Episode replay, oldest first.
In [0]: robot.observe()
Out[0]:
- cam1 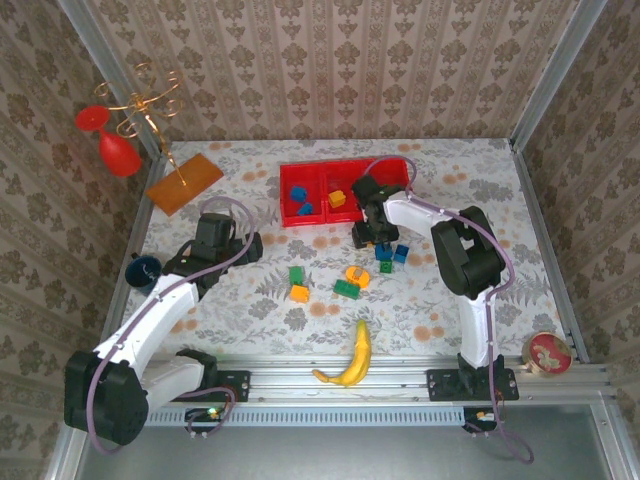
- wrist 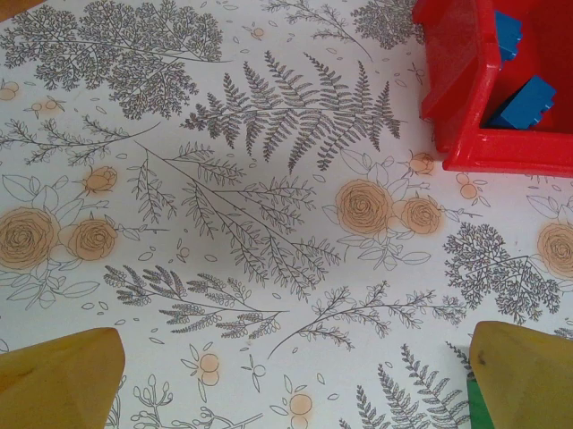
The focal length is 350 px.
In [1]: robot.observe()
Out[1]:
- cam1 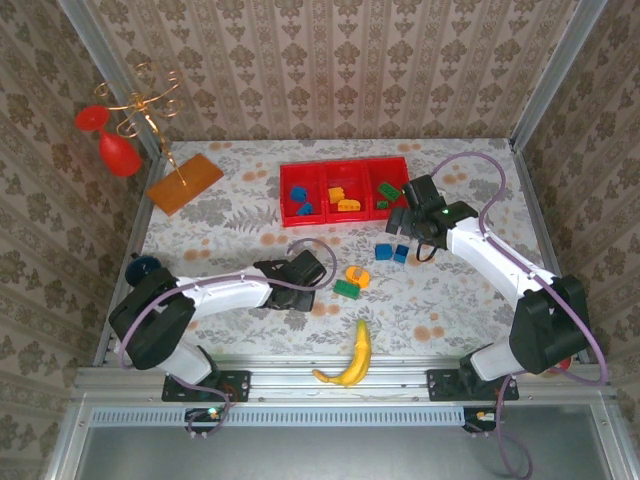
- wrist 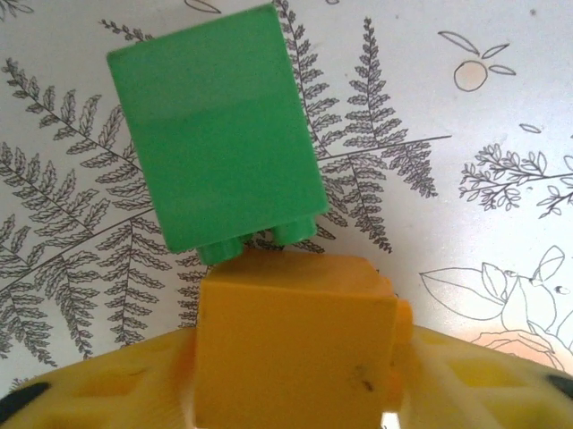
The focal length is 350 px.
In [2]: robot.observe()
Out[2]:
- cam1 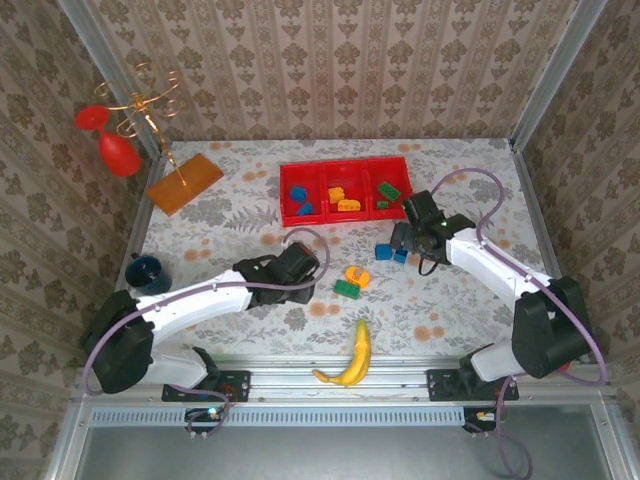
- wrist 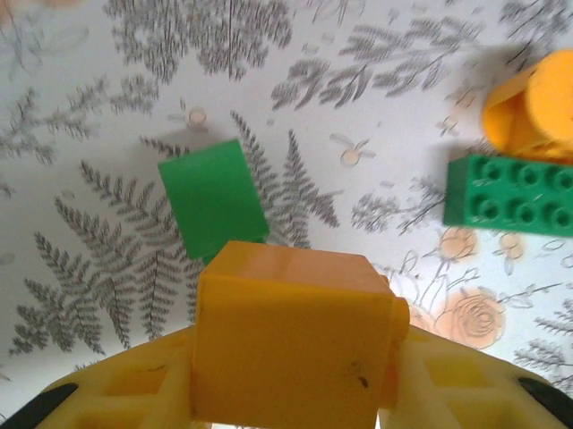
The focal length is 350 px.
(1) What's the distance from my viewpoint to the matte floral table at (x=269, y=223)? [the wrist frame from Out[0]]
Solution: 23.0 centimeters
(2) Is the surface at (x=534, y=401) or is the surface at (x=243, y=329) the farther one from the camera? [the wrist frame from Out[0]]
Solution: The surface at (x=243, y=329)
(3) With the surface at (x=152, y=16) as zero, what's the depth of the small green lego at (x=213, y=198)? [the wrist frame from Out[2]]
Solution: -3.2 centimeters
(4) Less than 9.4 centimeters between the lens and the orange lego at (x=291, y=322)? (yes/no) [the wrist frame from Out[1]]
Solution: Yes
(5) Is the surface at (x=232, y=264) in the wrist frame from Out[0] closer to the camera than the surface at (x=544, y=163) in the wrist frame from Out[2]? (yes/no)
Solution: No
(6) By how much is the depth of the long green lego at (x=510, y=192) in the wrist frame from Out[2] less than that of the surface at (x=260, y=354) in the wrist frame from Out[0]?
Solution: 5.9 centimeters
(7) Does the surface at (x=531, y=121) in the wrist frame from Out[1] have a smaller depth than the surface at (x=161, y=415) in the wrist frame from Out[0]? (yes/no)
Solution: Yes
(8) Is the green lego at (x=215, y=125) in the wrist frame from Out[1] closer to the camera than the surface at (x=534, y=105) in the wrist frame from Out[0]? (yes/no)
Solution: Yes
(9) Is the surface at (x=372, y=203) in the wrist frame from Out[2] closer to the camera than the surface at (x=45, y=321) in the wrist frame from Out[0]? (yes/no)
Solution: Yes
